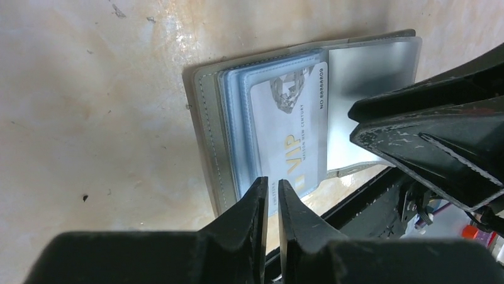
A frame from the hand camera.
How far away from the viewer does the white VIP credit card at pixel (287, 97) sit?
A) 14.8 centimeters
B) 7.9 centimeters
A
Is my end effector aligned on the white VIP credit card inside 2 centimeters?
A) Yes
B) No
B
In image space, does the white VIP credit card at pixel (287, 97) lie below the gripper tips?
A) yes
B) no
B
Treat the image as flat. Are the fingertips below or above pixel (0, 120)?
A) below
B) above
A
